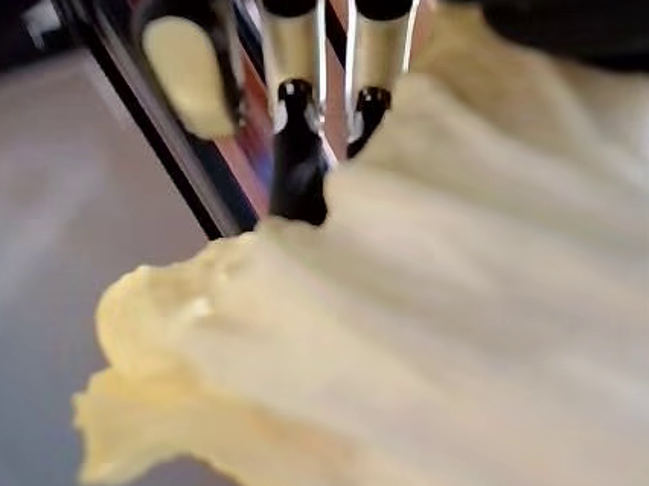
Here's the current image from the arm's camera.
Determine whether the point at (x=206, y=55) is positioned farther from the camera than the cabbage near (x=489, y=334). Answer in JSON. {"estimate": true}
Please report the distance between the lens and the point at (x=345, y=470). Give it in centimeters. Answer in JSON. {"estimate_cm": 8.1}
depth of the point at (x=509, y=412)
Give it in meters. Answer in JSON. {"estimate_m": 0.066}
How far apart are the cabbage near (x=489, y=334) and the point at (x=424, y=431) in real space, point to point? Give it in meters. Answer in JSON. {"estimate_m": 0.018}
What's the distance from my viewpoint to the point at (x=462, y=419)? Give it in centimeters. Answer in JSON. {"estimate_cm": 6.9}
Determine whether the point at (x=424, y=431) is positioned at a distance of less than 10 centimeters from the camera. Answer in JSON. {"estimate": true}
